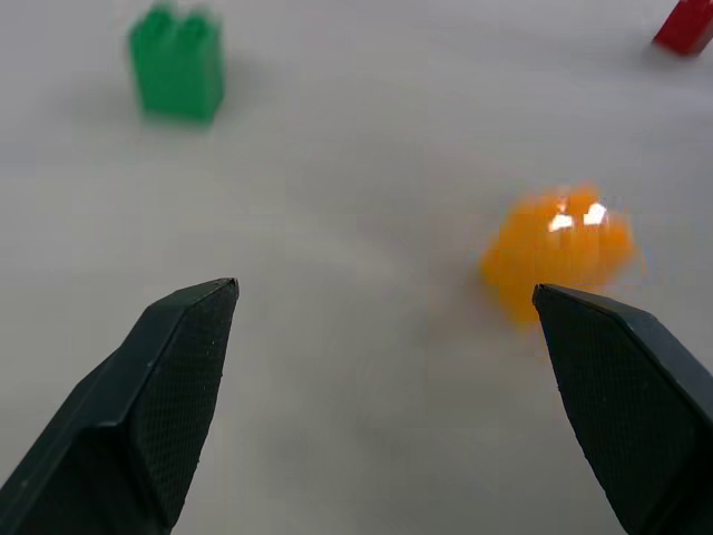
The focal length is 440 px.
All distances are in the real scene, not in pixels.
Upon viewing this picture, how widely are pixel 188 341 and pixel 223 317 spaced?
0.063ft

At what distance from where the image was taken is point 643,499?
0.210ft

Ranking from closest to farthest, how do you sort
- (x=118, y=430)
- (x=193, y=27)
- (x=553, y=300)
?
1. (x=118, y=430)
2. (x=553, y=300)
3. (x=193, y=27)

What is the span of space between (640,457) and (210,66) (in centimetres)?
21.5

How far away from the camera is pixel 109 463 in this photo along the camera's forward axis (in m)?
0.057

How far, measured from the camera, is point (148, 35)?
0.623 ft

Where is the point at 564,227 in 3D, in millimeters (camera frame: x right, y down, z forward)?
(68, -14, 143)

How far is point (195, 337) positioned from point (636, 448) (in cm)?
7.3

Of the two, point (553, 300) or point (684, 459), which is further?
point (553, 300)

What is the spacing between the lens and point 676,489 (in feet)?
0.193

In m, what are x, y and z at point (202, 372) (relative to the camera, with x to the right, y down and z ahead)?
(-0.028, 0.019, 0.078)

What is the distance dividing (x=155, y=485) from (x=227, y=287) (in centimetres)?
4.5

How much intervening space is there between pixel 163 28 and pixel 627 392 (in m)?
0.222

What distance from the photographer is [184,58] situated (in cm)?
19.2

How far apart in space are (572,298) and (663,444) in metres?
0.031

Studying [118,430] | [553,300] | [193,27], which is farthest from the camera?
[193,27]

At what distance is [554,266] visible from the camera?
14.0 centimetres

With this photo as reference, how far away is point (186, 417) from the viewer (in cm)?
7.1

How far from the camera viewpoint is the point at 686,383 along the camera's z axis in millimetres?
61

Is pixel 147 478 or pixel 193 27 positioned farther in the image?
pixel 193 27

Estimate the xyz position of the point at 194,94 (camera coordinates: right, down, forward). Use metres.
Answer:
(-0.075, -0.081, 0.202)

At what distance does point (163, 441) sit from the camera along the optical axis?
63 mm

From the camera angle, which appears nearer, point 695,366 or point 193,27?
point 695,366
